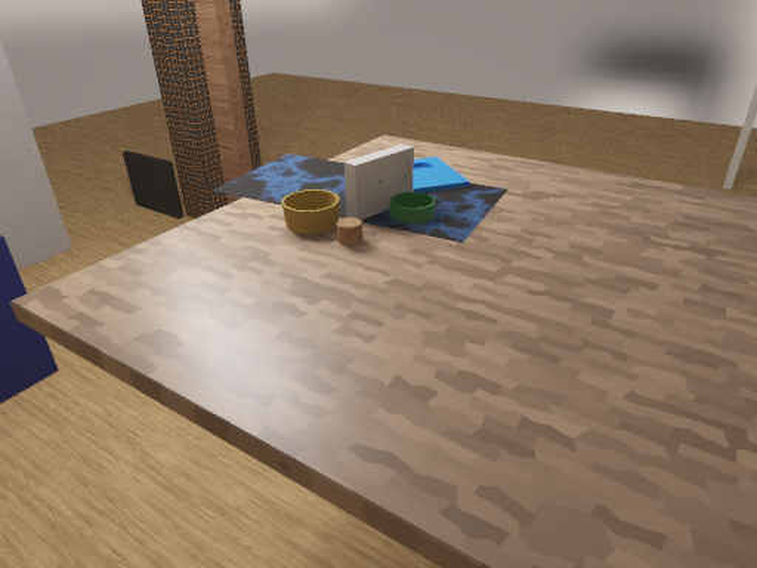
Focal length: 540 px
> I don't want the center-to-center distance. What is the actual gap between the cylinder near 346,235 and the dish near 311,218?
3 centimetres
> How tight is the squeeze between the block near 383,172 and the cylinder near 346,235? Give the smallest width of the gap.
5 centimetres
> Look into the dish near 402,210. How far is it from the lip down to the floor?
2 centimetres
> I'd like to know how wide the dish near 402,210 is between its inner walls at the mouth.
7 centimetres
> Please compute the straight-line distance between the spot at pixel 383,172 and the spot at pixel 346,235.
14 centimetres
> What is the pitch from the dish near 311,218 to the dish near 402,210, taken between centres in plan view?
16 centimetres
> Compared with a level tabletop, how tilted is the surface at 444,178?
2 deg
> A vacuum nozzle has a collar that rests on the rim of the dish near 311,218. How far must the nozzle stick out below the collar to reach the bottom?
3 centimetres
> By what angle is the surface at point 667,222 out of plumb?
90 deg
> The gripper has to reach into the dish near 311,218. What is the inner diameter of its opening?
8 centimetres
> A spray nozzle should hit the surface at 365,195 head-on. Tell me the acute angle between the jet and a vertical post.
90 deg
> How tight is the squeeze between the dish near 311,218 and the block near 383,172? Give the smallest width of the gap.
1 centimetre
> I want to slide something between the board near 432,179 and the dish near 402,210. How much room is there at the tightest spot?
5 centimetres
